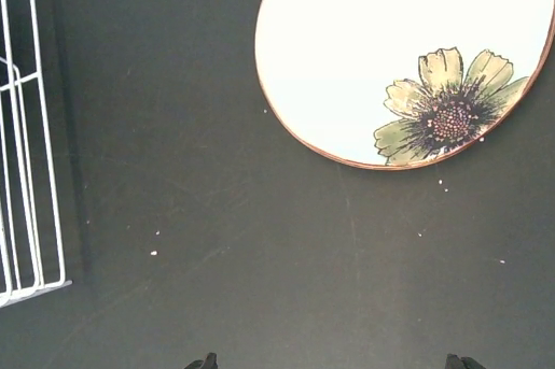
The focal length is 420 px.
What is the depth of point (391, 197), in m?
0.30
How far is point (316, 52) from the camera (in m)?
0.31
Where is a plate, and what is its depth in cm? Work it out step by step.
Location: (387, 71)
Endpoints: (258, 72), (539, 72)
Apparent span = 539 - 258 = 281 px
True span ≈ 18.9 cm
Depth = focal length × true span / apparent span = 420 × 18.9 / 281 = 28.2 cm
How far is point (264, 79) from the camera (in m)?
0.31
